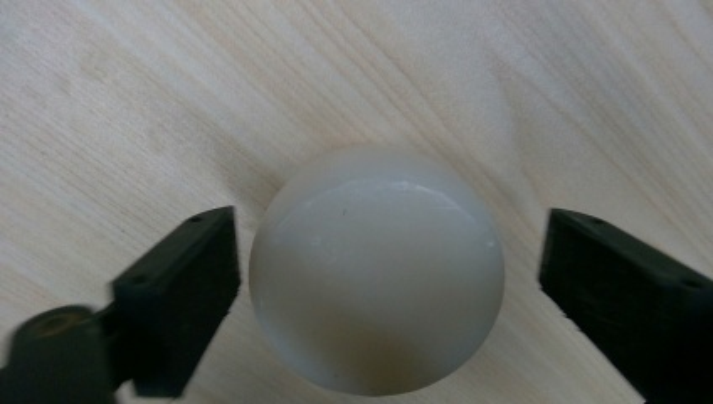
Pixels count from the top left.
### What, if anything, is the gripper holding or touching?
The gripper doesn't appear to be holding or touching anything.

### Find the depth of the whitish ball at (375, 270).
I'd say 8.0 cm.

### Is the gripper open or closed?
The gripper is open, with its two dark jaws apart.

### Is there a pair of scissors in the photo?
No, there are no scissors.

